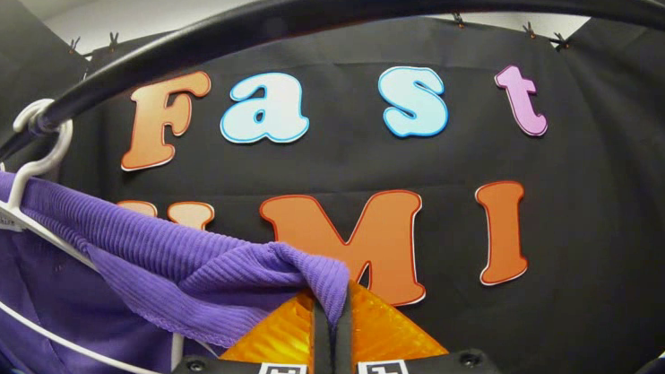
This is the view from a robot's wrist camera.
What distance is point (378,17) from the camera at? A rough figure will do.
About 9 cm.
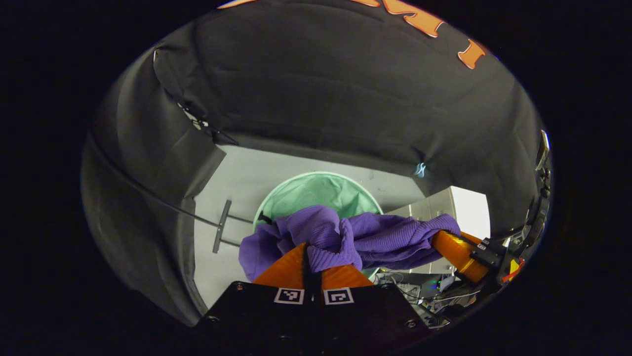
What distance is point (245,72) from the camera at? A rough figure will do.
About 43 cm.
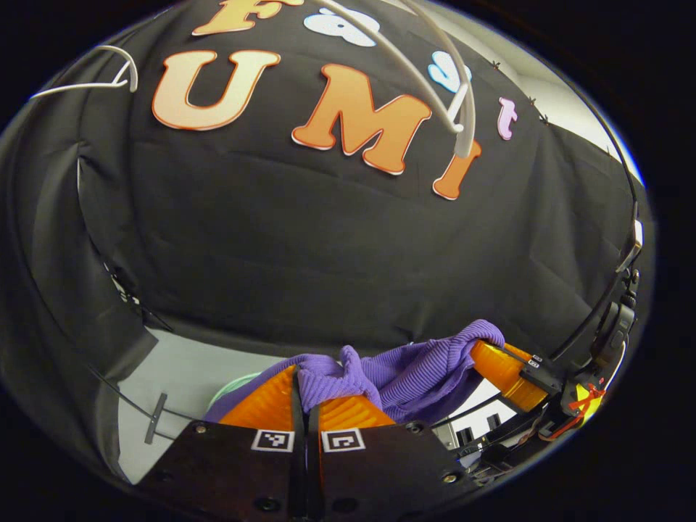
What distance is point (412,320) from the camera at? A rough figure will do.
About 110 cm.
